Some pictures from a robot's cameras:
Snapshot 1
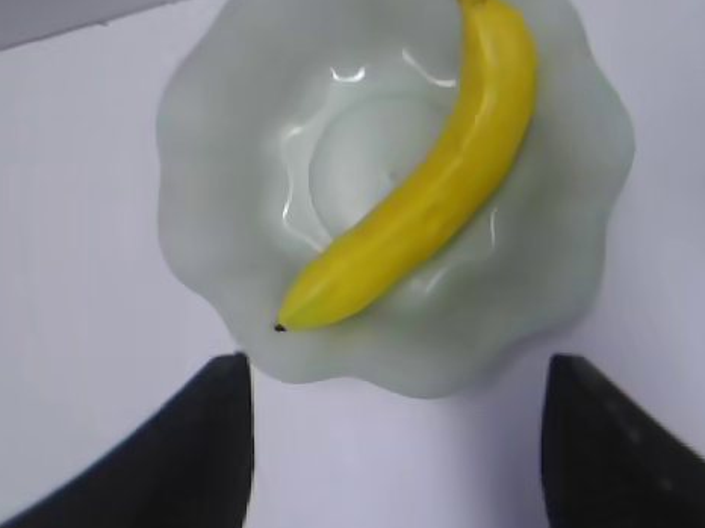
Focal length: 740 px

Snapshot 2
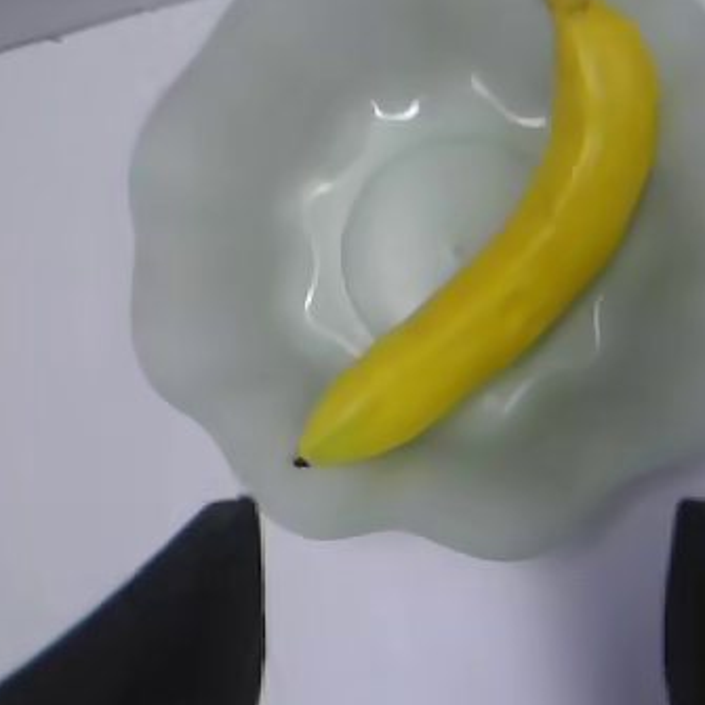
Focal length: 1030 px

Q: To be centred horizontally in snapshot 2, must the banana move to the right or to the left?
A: left
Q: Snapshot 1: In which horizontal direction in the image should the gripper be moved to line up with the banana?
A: right
